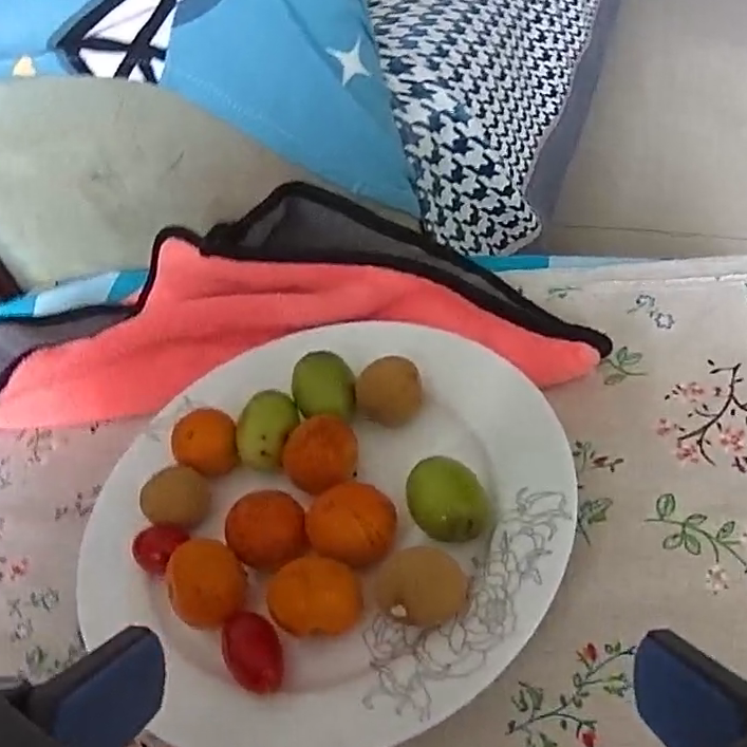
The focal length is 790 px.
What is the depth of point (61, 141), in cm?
41.8
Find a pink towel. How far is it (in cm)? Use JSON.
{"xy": [206, 306], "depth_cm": 37.1}
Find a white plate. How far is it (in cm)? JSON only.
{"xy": [358, 693], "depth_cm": 25.4}
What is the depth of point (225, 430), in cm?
32.7
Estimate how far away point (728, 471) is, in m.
0.286
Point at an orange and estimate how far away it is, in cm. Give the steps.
Position in the image: (206, 435)
Opposite edges: (200, 409), (206, 475)
Apparent size = √((206 - 200)² + (475 - 409)²) = 66 px
Physical size ≈ 2.8 cm
Depth = focal length × physical size / apparent size = 790 × 2.8 / 66 = 33.5 cm
